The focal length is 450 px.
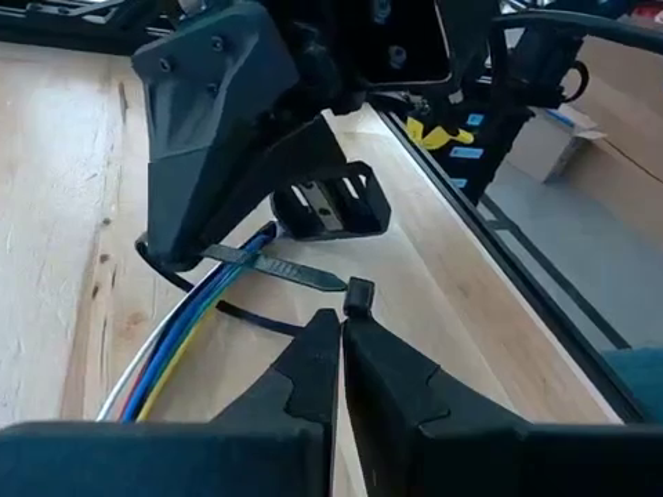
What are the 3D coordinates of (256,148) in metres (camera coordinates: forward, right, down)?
(0.158, -0.027, -0.036)

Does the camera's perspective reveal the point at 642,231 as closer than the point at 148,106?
No

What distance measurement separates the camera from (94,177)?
24.2 centimetres

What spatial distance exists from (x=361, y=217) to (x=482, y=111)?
0.35m

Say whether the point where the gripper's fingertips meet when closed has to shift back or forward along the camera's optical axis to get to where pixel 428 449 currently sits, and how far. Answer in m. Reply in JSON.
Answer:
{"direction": "back", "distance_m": 0.056}

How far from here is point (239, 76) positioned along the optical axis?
0.14 m

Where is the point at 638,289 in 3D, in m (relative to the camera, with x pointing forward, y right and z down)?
(1.830, 1.192, 0.159)

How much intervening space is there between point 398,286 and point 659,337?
5.878 ft

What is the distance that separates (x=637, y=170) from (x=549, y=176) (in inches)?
13.82

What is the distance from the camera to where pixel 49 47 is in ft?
1.15

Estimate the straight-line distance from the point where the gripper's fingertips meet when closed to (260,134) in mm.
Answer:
82

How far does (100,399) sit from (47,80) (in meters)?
0.27

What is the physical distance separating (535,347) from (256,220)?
0.526 feet

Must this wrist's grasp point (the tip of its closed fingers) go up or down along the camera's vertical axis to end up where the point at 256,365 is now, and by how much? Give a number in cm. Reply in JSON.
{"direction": "down", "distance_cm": 2.8}

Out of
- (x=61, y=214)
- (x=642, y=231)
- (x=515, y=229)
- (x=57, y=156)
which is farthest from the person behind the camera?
(x=642, y=231)

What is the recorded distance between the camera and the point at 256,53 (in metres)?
0.14

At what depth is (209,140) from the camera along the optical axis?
0.14 metres

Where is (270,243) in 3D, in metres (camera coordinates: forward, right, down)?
(0.237, -0.033, -0.003)

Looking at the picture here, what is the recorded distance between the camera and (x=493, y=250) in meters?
0.29

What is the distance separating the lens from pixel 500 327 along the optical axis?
0.24 metres

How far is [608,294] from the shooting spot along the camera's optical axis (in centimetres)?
175.5

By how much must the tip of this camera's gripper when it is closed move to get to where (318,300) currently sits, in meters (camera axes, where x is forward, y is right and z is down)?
(0.107, -0.008, 0.005)

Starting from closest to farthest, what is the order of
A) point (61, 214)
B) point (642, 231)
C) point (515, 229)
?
point (61, 214) → point (515, 229) → point (642, 231)

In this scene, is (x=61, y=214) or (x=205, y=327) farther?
(x=61, y=214)

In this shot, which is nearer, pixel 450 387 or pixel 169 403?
pixel 450 387

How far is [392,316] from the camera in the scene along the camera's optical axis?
0.22 m

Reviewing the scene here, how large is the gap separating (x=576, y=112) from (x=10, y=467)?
262.5 centimetres
